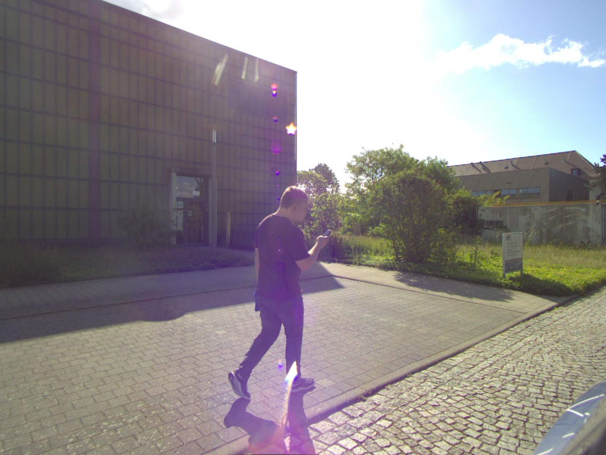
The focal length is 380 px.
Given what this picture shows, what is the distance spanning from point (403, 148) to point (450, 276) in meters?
18.4

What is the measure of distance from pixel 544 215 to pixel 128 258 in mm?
21569

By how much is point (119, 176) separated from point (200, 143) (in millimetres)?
4362

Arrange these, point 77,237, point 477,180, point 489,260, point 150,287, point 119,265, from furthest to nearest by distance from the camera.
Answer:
point 477,180, point 77,237, point 489,260, point 119,265, point 150,287

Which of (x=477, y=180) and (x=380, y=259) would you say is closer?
(x=380, y=259)

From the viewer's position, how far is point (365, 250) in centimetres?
1479

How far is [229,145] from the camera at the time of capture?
64.4 ft

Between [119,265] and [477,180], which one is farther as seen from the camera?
[477,180]

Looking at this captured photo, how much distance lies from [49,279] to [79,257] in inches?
126

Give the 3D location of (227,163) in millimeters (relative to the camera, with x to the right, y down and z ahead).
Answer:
(-4004, -3222, 19519)

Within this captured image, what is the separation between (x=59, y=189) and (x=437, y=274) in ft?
45.7

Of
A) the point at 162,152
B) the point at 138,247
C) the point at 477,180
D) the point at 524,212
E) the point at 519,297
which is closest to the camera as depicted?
the point at 519,297

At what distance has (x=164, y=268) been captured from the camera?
9.84 meters

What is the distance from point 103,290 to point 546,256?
50.4 feet

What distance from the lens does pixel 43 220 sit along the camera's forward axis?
13.8m

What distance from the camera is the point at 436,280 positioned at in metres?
9.61

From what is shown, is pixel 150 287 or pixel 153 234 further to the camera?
pixel 153 234

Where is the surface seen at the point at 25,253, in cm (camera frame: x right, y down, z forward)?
(-620, 57, 799)

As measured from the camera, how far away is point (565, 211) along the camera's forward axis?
21.2 meters

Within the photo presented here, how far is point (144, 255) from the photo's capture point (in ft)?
40.0

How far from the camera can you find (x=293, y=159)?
2280cm

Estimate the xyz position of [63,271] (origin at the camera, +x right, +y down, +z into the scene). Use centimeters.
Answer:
(-555, 99, 837)

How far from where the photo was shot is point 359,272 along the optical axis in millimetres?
10407
